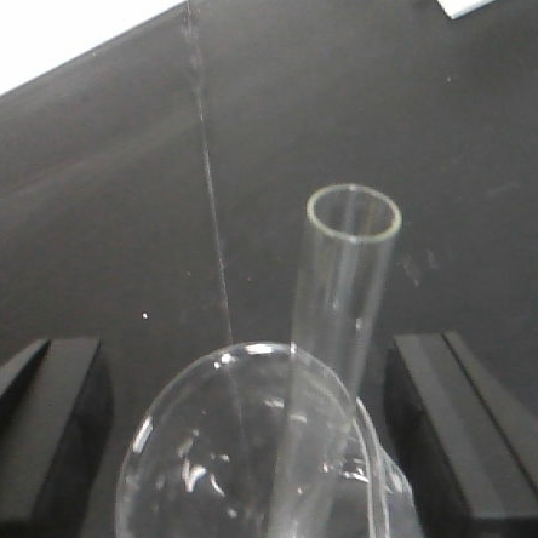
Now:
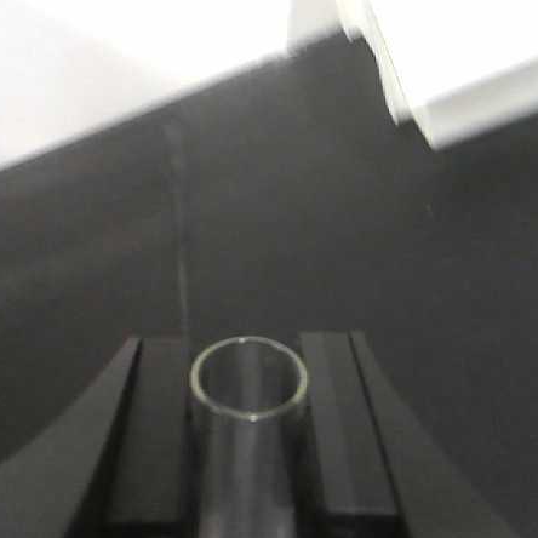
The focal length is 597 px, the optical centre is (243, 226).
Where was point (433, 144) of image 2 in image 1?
[450, 12]
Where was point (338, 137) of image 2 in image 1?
[355, 17]
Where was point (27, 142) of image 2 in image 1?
[46, 55]
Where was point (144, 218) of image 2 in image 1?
[167, 117]
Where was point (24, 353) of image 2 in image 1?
[66, 247]
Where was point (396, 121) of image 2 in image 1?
out of view
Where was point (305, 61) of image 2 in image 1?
out of view
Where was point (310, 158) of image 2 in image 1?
[328, 41]
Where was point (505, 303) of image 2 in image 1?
[524, 157]
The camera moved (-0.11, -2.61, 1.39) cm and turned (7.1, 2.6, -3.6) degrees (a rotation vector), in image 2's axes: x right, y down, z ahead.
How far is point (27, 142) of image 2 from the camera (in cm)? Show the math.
Same point in image 1: (46, 55)
Lens distortion: small
Corrected for the turn = (46, 55) rotated by (-7.1, -2.6, 3.6) degrees = (30, 118)
Disparity in y = 118 - 142 = -24 px
Pixels from centre = 118 - 226 = -108 px
Depth = (focal length * move down - pixels from centre * move ahead) / disparity = (597 * (-2.61) - (-108) * 1.39) / (-24) = (-1558.17 - (-150.12)) / (-24) = -1408.05 / (-24) = 58.7 cm
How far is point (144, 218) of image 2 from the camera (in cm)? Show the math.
Same point in image 1: (167, 117)
Lens distortion: small
Corrected for the turn = (167, 117) rotated by (-7.1, -2.6, 3.6) degrees = (145, 186)
Disparity in y = 186 - 218 = -32 px
Pixels from centre = 186 - 226 = -40 px
Depth = (focal length * move down - pixels from centre * move ahead) / disparity = (597 * (-2.61) - (-40) * 1.39) / (-32) = (-1558.17 - (-55.6)) / (-32) = -1502.57 / (-32) = 47.0 cm
